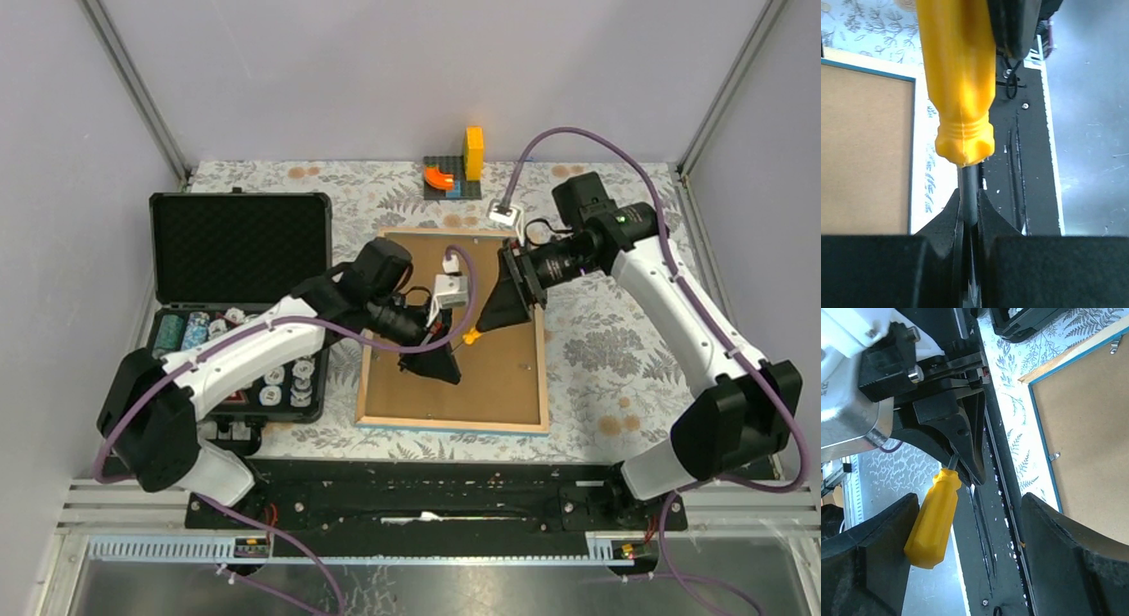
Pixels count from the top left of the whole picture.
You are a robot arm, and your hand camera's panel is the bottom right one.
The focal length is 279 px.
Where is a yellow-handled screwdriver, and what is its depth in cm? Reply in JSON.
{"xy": [932, 516], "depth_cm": 12.4}
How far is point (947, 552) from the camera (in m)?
0.52
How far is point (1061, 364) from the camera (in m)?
0.37
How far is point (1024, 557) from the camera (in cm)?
41.8
